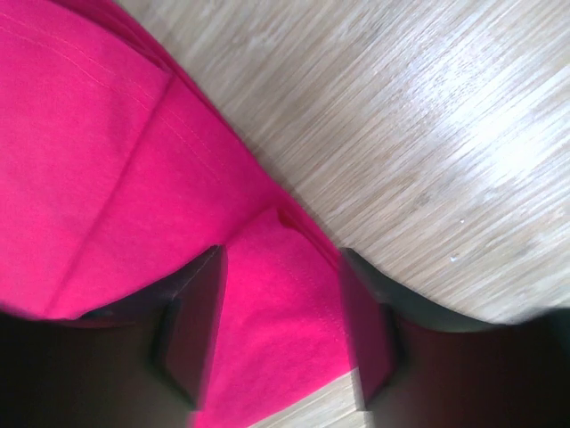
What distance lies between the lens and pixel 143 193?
18.6 centimetres

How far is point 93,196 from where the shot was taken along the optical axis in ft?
0.622

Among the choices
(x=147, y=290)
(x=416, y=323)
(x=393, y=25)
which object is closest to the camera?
(x=416, y=323)

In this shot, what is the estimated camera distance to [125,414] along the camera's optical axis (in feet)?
0.221

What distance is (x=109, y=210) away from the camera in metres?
0.193

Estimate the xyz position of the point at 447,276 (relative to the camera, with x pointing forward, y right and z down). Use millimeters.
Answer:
(178, 83, 32)

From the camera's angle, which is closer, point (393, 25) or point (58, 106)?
point (393, 25)

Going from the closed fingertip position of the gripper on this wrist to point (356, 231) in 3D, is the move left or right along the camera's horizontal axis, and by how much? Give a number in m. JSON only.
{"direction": "right", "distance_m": 0.038}

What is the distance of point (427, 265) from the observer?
17.7 centimetres

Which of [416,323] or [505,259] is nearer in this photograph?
[416,323]

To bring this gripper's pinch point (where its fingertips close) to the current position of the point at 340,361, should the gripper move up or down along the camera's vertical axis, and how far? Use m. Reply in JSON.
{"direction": "down", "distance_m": 0.068}

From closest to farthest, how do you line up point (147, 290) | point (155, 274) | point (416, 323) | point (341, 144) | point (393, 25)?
point (416, 323) < point (147, 290) < point (393, 25) < point (341, 144) < point (155, 274)

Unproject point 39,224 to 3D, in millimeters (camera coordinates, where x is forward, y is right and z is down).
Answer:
(205, -147, 6)

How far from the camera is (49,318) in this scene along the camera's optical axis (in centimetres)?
24.3

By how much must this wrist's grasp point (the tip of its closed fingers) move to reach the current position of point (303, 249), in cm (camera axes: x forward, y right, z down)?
(2.9, 1.1, 0.0)

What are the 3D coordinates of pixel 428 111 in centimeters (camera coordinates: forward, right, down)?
(15.1, 6.2, -4.4)

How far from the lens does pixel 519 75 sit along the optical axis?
0.459 feet

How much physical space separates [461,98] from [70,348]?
0.520 ft

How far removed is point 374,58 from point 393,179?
5.4 cm

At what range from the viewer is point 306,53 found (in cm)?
15.0

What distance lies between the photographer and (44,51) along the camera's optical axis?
16.1 centimetres

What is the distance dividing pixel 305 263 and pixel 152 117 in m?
0.104

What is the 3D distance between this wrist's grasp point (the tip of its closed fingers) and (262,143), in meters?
0.056

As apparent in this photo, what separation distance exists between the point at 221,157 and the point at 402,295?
0.111m

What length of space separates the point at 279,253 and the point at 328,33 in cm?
10.6

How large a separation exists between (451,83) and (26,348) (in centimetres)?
16.1

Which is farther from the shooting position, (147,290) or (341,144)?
(341,144)
